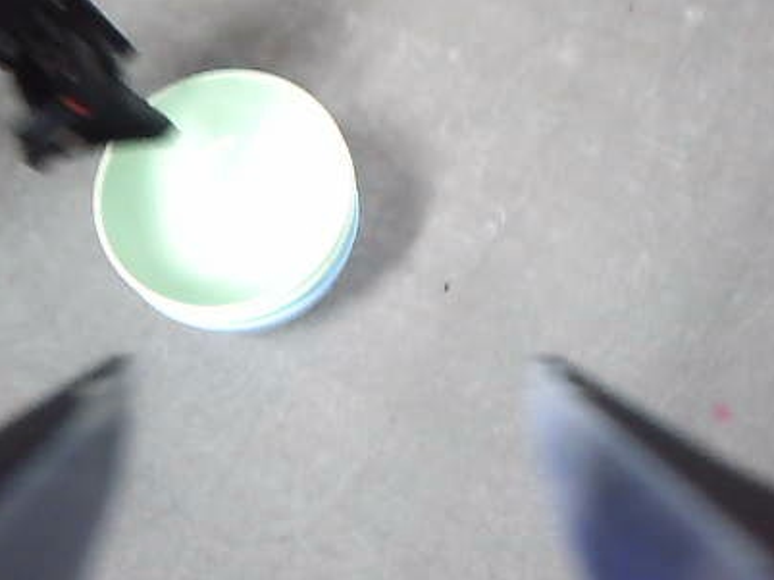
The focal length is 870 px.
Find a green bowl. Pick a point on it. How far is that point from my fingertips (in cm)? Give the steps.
Where the fingertips would meet: at (336, 376), depth: about 13.4 cm
Green bowl: at (226, 216), depth: about 51.6 cm
Forward = object depth - fingertip depth = 51.6 - 13.4 = 38.2 cm
Right of the fingertips: about -6.6 cm
Down from the fingertips: about -2.1 cm
Distance = sqrt(forward^2 + right^2 + down^2) = sqrt(38.2^2 + (-6.6)^2 + (-2.1)^2) = 38.8 cm
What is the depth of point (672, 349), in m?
0.473
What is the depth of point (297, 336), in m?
0.495
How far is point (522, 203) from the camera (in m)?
0.519
